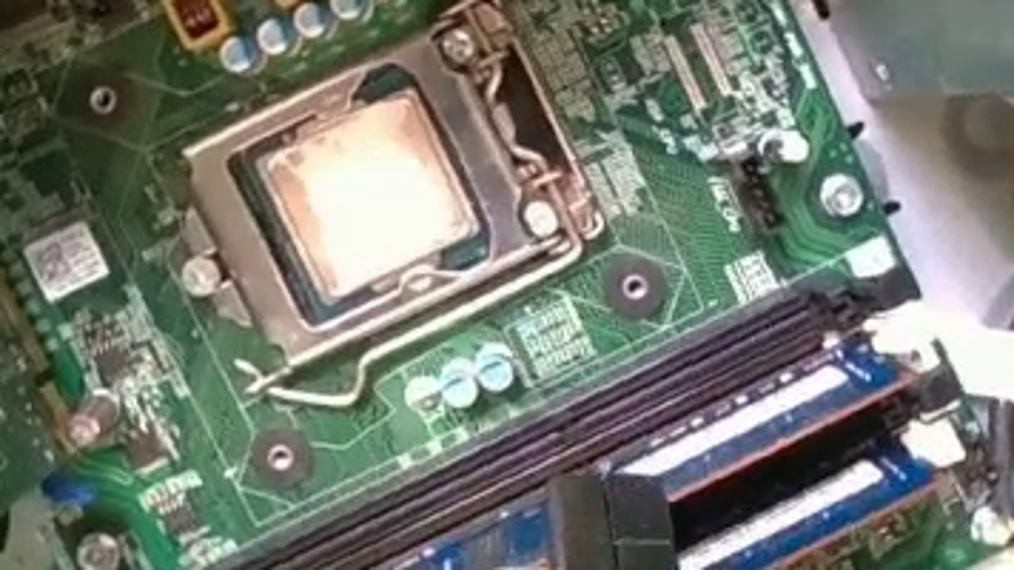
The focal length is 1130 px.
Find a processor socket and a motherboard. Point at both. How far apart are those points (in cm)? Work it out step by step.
Processor socket: at (391, 200), depth: about 20.8 cm
Motherboard: at (286, 81), depth: about 20.9 cm
Offset in the image plane: about 3.0 cm
Depth offset = 20.9 - 20.8 = 0.1 cm
Distance = sqrt(offset in the image plane^2 + depth offset^2) = sqrt(3.0^2 + 0.1^2) = 3.0 cm
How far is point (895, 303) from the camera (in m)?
0.198
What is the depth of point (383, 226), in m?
0.208
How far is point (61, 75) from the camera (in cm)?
20.9
